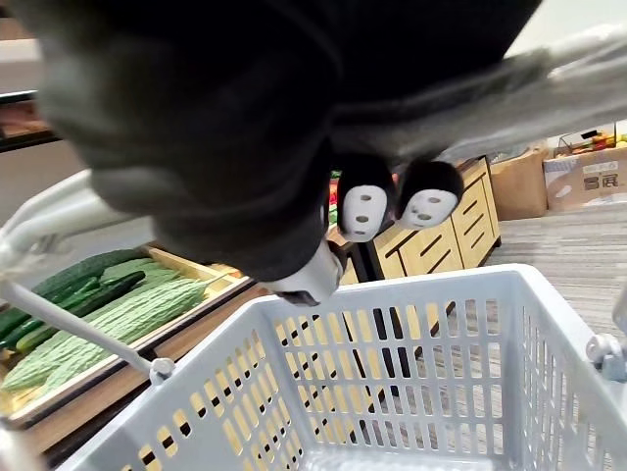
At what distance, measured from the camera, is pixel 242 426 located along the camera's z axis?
266 millimetres

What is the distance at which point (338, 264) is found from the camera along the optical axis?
0.347ft

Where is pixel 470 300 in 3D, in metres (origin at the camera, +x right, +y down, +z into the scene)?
(0.141, 0.046, 0.254)

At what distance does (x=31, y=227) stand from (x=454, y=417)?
0.328 meters

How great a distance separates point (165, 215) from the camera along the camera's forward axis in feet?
0.205

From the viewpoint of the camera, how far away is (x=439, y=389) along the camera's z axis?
27.3cm

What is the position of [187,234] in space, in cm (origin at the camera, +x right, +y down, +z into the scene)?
(-2.7, -0.3, 6.8)

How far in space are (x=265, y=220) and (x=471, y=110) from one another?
56 millimetres

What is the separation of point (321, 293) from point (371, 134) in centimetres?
5.4

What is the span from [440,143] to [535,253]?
6.064 ft

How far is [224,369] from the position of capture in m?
0.260

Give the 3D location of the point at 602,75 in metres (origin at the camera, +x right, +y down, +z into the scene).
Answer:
(0.062, -0.036, 0.061)

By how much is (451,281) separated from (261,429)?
22.1 centimetres

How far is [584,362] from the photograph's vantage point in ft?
0.363

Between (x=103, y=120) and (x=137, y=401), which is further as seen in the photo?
(x=137, y=401)

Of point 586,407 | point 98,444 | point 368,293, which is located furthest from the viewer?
point 368,293

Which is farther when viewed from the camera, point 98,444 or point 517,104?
point 98,444

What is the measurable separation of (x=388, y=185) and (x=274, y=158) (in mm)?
40

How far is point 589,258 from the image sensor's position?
4.461 ft

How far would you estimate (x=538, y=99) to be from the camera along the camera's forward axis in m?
0.066

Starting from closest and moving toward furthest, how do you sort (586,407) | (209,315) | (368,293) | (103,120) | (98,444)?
1. (103,120)
2. (586,407)
3. (98,444)
4. (368,293)
5. (209,315)

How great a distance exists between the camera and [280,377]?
1.030 ft

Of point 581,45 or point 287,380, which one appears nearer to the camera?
point 581,45
